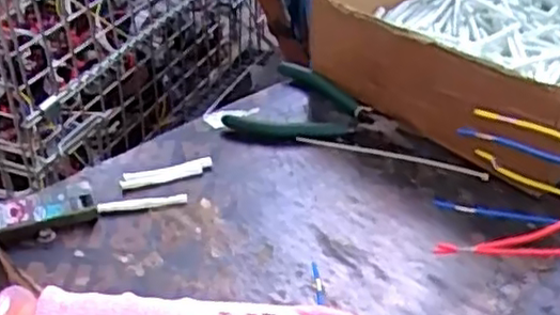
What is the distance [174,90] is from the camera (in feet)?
4.464

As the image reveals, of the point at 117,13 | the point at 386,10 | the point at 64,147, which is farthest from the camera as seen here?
the point at 117,13

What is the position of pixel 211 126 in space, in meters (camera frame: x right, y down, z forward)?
(-0.056, -0.025, 0.580)

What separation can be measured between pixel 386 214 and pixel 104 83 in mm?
712

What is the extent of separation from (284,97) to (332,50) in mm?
59

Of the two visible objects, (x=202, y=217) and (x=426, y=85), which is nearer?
(x=202, y=217)

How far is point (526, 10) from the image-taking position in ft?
2.277

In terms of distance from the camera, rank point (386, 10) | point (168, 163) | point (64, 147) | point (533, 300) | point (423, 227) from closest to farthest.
1. point (533, 300)
2. point (423, 227)
3. point (168, 163)
4. point (386, 10)
5. point (64, 147)

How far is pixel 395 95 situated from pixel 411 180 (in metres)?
0.080

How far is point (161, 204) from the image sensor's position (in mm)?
509

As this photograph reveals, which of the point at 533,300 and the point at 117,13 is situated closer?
the point at 533,300

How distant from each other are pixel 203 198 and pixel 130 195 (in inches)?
2.11

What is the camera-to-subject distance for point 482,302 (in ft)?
1.443

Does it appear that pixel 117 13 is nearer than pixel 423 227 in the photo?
No

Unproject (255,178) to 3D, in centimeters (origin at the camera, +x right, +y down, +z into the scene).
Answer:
(-1.8, 1.6, 53.5)

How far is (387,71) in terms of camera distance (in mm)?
578

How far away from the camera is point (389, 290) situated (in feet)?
1.456

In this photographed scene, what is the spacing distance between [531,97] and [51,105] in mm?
688

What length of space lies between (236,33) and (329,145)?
3.459ft

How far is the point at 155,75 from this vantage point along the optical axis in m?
1.276

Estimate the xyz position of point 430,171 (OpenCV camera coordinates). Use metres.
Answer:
(0.113, 0.010, 0.545)

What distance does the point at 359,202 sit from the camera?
513 mm

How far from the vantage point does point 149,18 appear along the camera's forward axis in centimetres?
123.8
